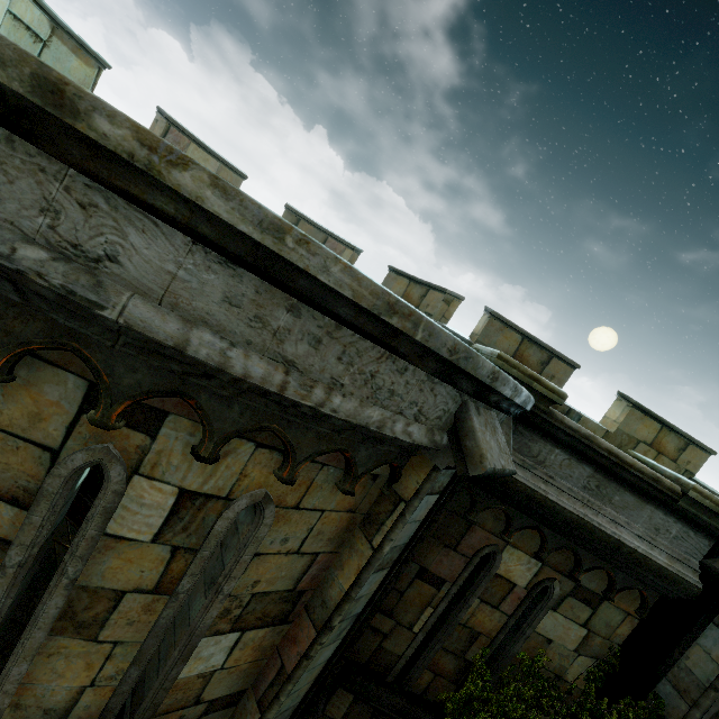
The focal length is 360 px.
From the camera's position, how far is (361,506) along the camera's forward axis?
323cm

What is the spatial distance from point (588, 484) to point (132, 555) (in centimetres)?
501

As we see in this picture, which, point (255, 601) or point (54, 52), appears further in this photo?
point (54, 52)

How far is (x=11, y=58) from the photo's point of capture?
1.33m

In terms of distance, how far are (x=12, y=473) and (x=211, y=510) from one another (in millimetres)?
1121

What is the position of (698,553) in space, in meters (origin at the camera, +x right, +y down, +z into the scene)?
(4.52, 2.58, 4.79)

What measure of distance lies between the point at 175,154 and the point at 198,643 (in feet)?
11.1

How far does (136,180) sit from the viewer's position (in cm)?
153

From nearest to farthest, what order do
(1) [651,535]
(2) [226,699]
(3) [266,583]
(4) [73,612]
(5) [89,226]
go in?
1. (5) [89,226]
2. (4) [73,612]
3. (3) [266,583]
4. (2) [226,699]
5. (1) [651,535]

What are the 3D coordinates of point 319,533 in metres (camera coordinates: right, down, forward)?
(-0.34, 1.49, 3.09)

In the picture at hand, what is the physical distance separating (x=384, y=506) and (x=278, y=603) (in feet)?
4.23

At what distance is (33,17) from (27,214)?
7.04m

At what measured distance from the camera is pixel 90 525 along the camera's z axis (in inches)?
87.0

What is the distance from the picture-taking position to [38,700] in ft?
8.20

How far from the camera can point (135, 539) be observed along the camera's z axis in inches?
92.2

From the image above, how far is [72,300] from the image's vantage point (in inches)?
65.0

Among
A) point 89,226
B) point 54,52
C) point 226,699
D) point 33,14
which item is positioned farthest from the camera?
point 54,52

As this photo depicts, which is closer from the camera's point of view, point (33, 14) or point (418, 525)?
point (418, 525)

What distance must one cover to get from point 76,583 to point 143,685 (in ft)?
4.63

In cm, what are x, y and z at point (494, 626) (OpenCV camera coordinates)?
(190, 375, 505)

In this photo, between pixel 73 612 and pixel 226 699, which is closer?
pixel 73 612

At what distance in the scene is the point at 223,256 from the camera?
1682mm

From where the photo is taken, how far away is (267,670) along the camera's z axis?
137 inches
